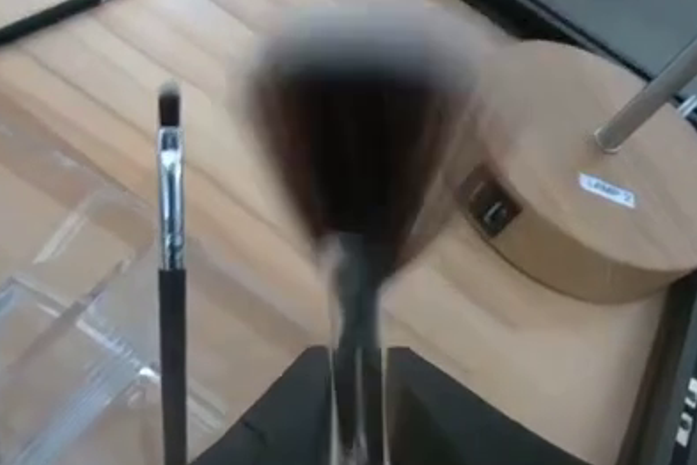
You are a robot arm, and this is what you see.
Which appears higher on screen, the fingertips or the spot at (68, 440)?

the fingertips

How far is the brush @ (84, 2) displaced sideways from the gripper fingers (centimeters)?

left by 11.4 cm

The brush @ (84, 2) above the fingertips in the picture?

yes

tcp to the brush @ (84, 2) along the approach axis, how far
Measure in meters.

0.199 m

